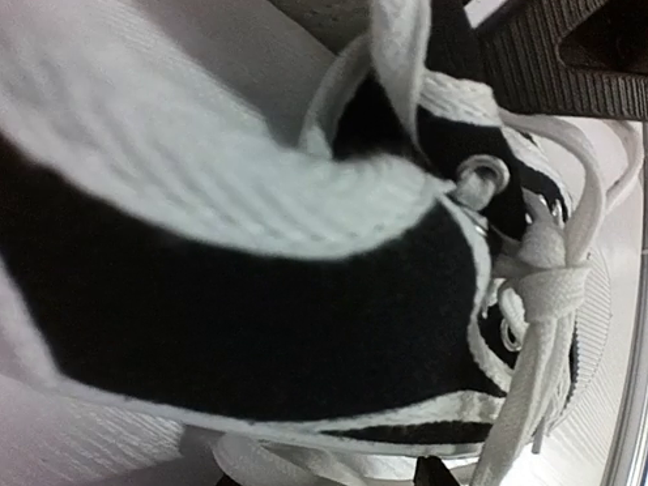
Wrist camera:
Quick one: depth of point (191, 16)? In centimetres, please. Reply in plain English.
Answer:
In this image, the depth of point (191, 16) is roughly 10.3 centimetres.
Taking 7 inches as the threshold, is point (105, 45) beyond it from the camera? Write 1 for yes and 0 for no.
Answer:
0
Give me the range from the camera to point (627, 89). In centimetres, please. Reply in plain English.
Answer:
From where the picture was taken, point (627, 89) is about 6.5 centimetres away.
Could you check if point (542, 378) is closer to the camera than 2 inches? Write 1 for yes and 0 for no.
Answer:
0
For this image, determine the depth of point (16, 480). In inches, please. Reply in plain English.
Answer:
In camera coordinates, point (16, 480) has a depth of 2.6 inches.
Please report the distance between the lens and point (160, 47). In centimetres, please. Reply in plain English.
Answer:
Point (160, 47) lies at roughly 9.7 centimetres from the camera.
